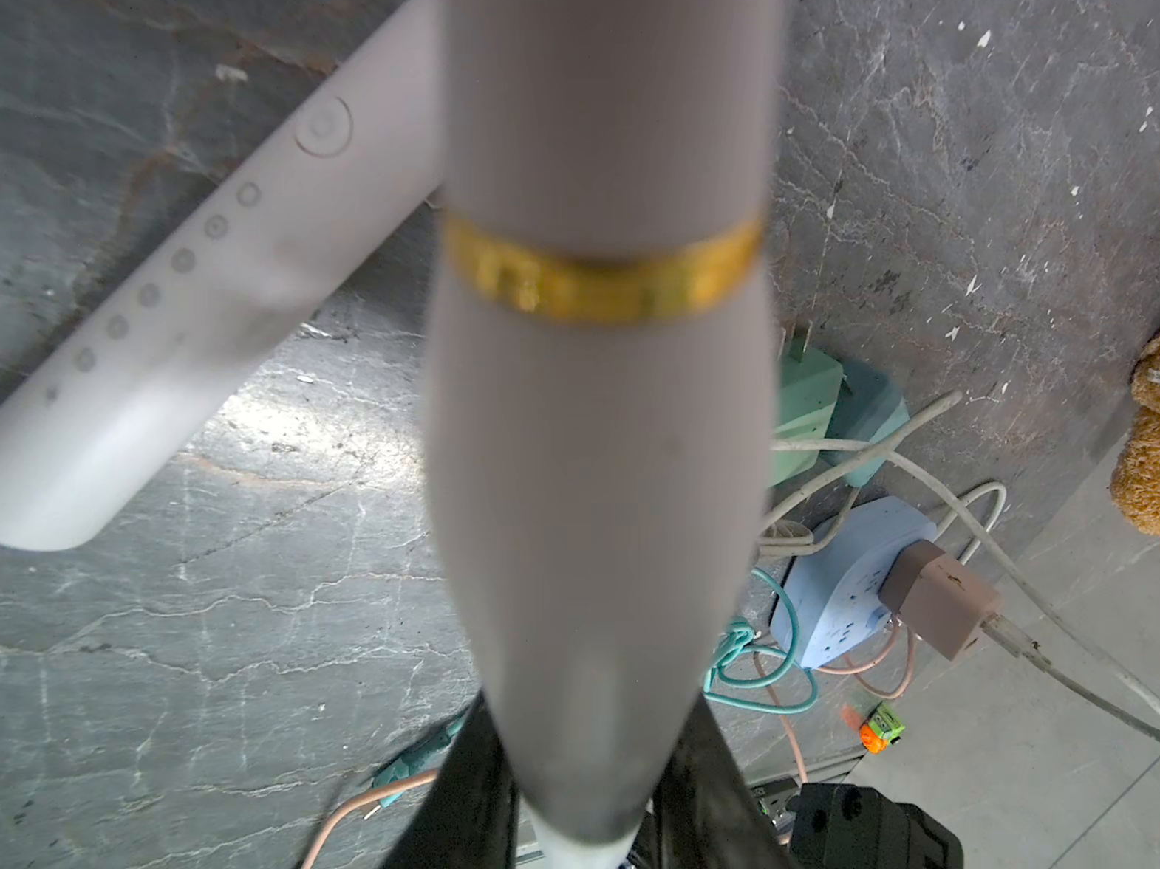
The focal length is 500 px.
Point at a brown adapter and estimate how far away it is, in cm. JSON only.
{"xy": [933, 593], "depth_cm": 27.0}
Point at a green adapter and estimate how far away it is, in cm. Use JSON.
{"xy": [810, 372], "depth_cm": 17.8}
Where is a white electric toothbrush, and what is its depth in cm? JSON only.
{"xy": [303, 212], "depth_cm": 8.7}
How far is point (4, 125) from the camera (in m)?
0.082
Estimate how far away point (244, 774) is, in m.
0.169
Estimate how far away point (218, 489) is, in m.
0.124
